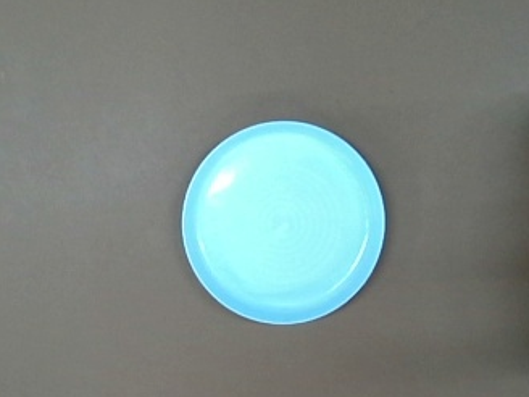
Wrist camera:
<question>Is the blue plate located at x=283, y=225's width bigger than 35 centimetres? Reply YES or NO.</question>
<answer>NO.</answer>
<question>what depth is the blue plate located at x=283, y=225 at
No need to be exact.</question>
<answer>59 centimetres.</answer>
